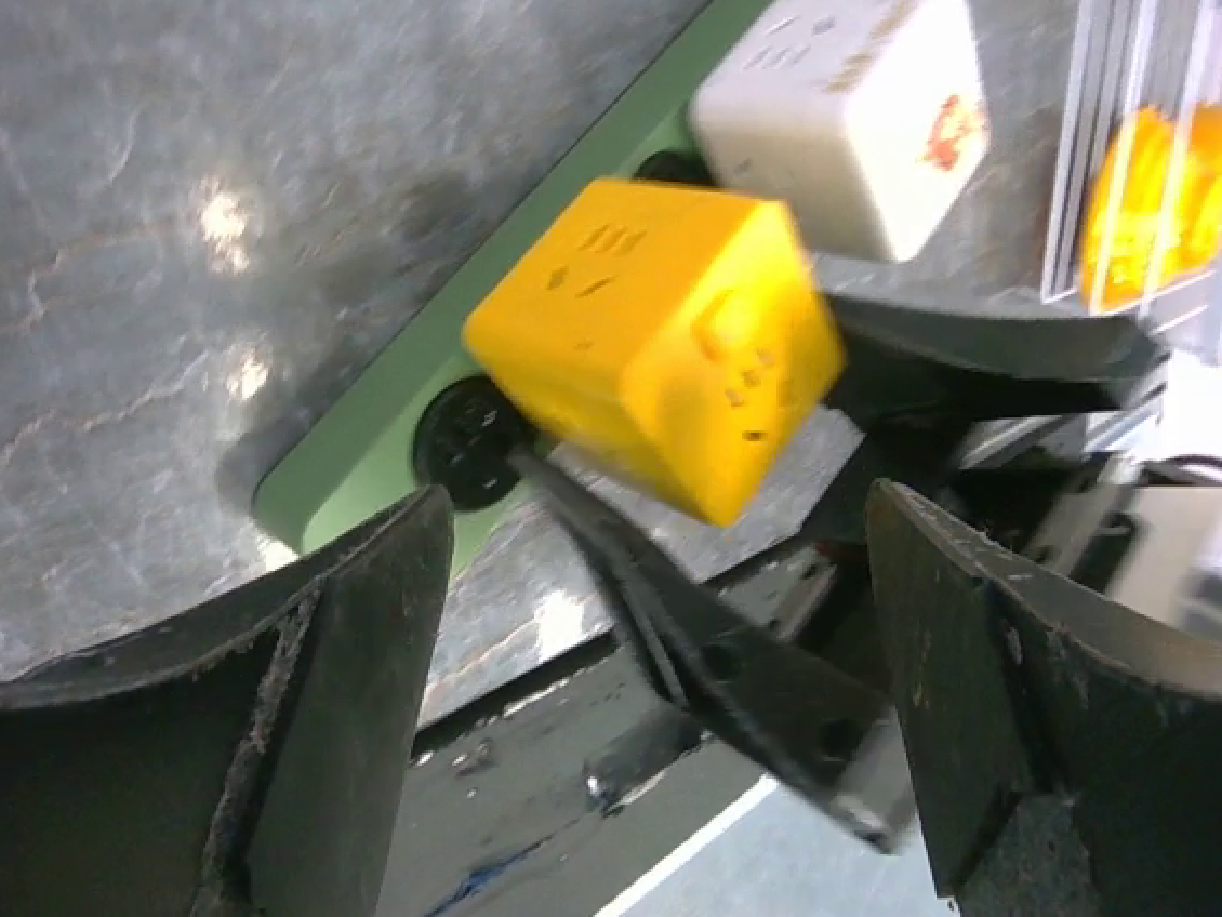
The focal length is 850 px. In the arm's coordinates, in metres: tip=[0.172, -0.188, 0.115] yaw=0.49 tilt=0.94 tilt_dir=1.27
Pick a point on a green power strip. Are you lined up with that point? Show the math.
Green power strip: pixel (349, 468)
Where the gripper would land if lowered straight down: (414, 408)
Offset right in the image ≈ -0.016 m
Offset up in the image ≈ -0.012 m
Image right, in the arm's axes = (cos(yaw), sin(yaw)) = (cos(0.49), sin(0.49)) = (0.882, 0.471)
Image up, in the arm's axes = (-sin(yaw), cos(yaw)) = (-0.471, 0.882)
Move = offset right × image right + offset up × image up = -0.016 × (0.882, 0.471) + (-0.012) × (-0.471, 0.882) = (-0.008, -0.018) m
Goal = tip + move = (0.172, -0.188) + (-0.008, -0.018) = (0.164, -0.206) m
Distance to move = √((-0.008)² + (-0.018)²) = 0.01970 m
Lined up (within 0.02 m)? 0.01970 < 0.02, so yes
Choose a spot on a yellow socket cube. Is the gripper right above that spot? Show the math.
Yellow socket cube: pixel (662, 334)
Where the gripper would land if lowered straight down: (414, 408)
Offset right in the image ≈ 0.024 m
Offset up in the image ≈ 0.024 m
Image right, in the arm's axes = (cos(yaw), sin(yaw)) = (cos(0.49), sin(0.49)) = (0.882, 0.471)
Image up, in the arm's axes = (-sin(yaw), cos(yaw)) = (-0.471, 0.882)
Move = offset right × image right + offset up × image up = 0.024 × (0.882, 0.471) + 0.024 × (-0.471, 0.882) = (0.010, 0.032) m
Goal = tip + move = (0.172, -0.188) + (0.010, 0.032) = (0.182, -0.156) m
Distance to move = √(0.010² + 0.032²) = 0.034 m
Lined up (within 0.02 m)? 0.034 ≥ 0.02, so no
